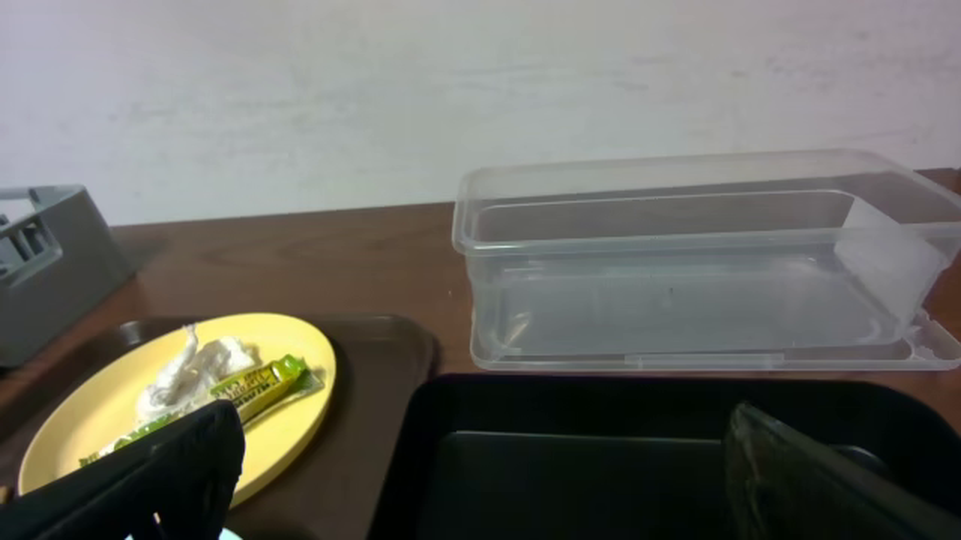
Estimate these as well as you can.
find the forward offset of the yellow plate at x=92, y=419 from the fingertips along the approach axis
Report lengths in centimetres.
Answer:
17.8 centimetres
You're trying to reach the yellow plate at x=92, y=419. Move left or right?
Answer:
left
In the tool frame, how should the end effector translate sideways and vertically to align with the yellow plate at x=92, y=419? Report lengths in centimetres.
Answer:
left by 25.9 centimetres; down by 15.6 centimetres
